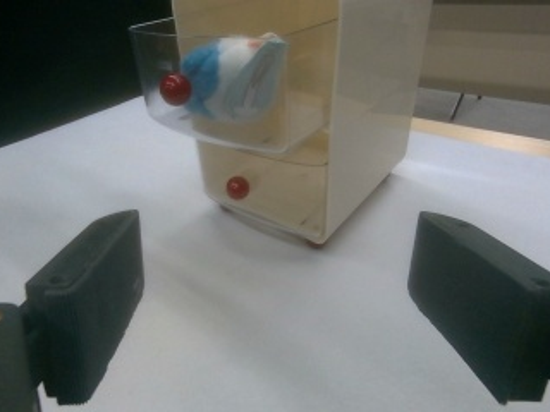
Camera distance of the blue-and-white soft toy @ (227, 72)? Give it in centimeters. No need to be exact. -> Approximately 19 cm.
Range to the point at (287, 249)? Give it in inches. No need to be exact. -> It's about 12 in away.
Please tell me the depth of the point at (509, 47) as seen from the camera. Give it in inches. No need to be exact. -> Roughly 54 in.
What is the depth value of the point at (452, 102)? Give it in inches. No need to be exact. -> The point at (452, 102) sits about 95 in away.
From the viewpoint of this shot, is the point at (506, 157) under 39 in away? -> yes
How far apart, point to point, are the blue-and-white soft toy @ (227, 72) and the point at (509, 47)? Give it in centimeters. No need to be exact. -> I'd say 154 cm.
